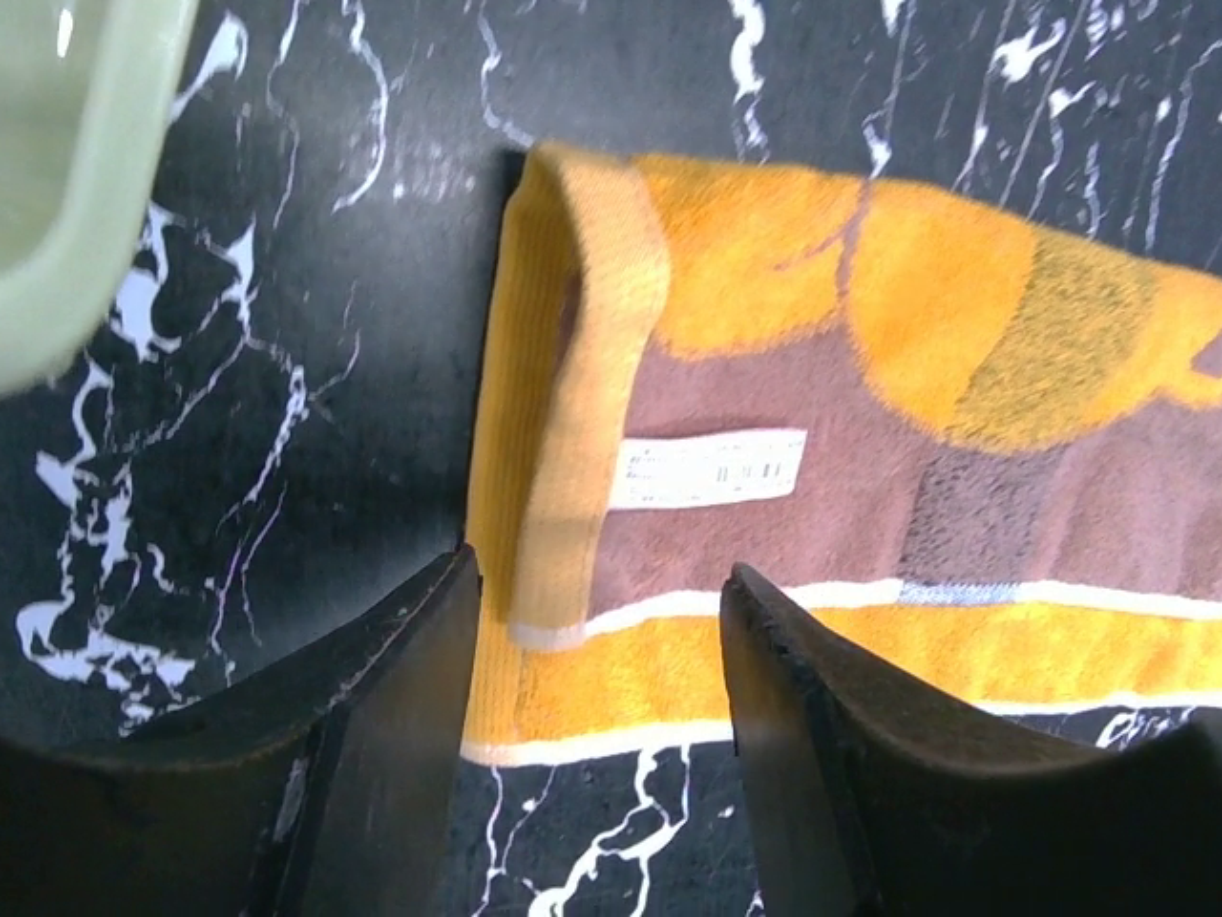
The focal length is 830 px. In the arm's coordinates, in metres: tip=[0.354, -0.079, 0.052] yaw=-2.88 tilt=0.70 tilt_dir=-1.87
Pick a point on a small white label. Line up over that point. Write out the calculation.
Small white label: pixel (713, 469)
Spot straight below the gripper: (564, 541)
Offset right in the image: about 0.038 m
Offset up in the image: about 0.008 m
Image right, in the arm's axes = (cos(yaw), sin(yaw)) = (cos(-2.88), sin(-2.88)) = (-0.966, -0.259)
Image up, in the arm's axes = (-sin(yaw), cos(yaw)) = (0.259, -0.966)
Move = offset right * image right + offset up * image up = 0.038 * (-0.966, -0.259) + 0.008 * (0.259, -0.966) = (-0.035, -0.018) m
Goal = tip + move = (0.354, -0.079) + (-0.035, -0.018) = (0.319, -0.097) m
Length of the move = sqrt((-0.035)^2 + (-0.018)^2) = 0.039 m
Lined up before moving (within 0.02 m)? 0.039 >= 0.02, so no
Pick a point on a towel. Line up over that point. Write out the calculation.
Towel: pixel (1056, 459)
Spot straight below the gripper: (564, 541)
Offset right in the image: about 0.151 m
Offset up in the image: about -0.003 m
Image right, in the arm's axes = (cos(yaw), sin(yaw)) = (cos(-2.88), sin(-2.88)) = (-0.966, -0.259)
Image up, in the arm's axes = (-sin(yaw), cos(yaw)) = (0.259, -0.966)
Move = offset right * image right + offset up * image up = 0.151 * (-0.966, -0.259) + (-0.003) * (0.259, -0.966) = (-0.147, -0.036) m
Goal = tip + move = (0.354, -0.079) + (-0.147, -0.036) = (0.207, -0.115) m
Length of the move = sqrt((-0.147)^2 + (-0.036)^2) = 0.151 m
Lined up before moving (within 0.02 m)? 0.151 >= 0.02, so no
